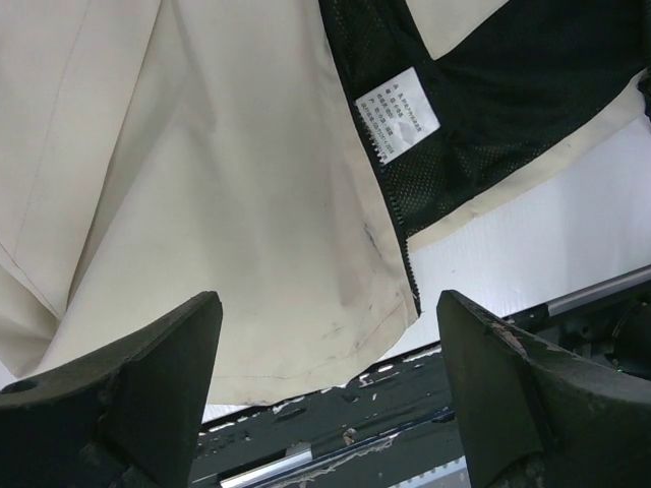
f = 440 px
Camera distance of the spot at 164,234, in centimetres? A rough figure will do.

19 cm

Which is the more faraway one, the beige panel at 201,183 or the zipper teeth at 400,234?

the zipper teeth

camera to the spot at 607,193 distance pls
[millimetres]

317 mm

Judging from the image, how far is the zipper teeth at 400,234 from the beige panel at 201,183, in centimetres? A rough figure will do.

13 cm

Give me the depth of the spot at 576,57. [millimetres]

253 mm

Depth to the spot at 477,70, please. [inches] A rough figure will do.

10 in

